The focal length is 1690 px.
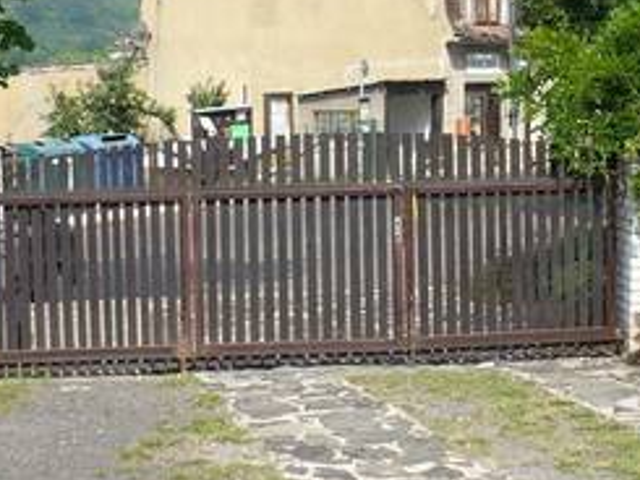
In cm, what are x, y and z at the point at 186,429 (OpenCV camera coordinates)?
(-79, 113, 1044)

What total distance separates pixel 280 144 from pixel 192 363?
1.91m

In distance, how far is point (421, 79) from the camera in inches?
1586

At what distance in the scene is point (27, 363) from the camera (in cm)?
1398

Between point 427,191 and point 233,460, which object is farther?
point 427,191

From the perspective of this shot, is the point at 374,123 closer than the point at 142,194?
No

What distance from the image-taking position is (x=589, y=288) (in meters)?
13.9

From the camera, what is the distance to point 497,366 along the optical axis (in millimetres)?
13548

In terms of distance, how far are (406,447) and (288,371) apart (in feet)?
13.5

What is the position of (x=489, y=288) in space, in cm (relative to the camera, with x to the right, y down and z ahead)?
(138, 40, 1382)

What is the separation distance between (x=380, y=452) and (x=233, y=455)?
800 mm

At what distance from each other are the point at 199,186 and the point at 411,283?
73.6 inches

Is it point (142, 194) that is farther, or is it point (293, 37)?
point (293, 37)

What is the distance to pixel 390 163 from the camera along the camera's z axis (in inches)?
544

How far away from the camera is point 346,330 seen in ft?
45.7

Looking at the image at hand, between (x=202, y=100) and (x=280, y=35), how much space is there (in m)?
2.53

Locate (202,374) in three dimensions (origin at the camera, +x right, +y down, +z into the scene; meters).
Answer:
(-0.91, 1.05, 13.63)

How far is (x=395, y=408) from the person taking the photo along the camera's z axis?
11088 millimetres

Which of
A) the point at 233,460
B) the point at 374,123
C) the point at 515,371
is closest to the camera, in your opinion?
the point at 233,460

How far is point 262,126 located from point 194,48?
3174 mm

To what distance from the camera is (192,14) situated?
43007 mm

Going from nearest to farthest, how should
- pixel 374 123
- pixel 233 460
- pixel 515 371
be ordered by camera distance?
1. pixel 233 460
2. pixel 515 371
3. pixel 374 123

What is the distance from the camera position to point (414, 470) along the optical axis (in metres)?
8.75
